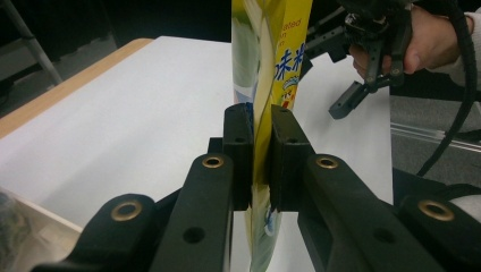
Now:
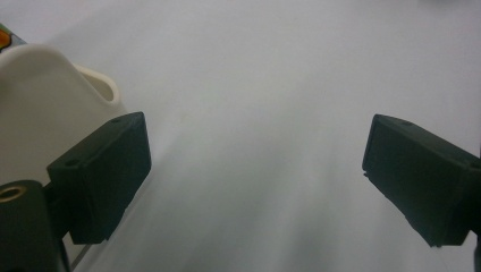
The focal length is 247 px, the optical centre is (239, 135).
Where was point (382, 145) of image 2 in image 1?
on the gripper
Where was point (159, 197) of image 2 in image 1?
out of view
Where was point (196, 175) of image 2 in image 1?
out of view
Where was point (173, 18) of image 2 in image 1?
[172, 154]
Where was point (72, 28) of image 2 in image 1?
[89, 164]
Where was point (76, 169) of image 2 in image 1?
on the gripper
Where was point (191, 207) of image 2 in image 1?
out of view
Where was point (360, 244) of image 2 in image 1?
out of view
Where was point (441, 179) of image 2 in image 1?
on the gripper
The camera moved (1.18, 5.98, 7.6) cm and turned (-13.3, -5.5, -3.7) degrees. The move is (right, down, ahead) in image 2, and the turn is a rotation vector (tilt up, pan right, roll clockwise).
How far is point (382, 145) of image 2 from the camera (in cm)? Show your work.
Same point in image 1: it moves with the camera, so can't triangulate
Estimated depth ≈ 8.4 cm
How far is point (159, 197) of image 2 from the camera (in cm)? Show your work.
Same point in image 1: out of view, so can't triangulate
Estimated depth ≈ 13.1 cm
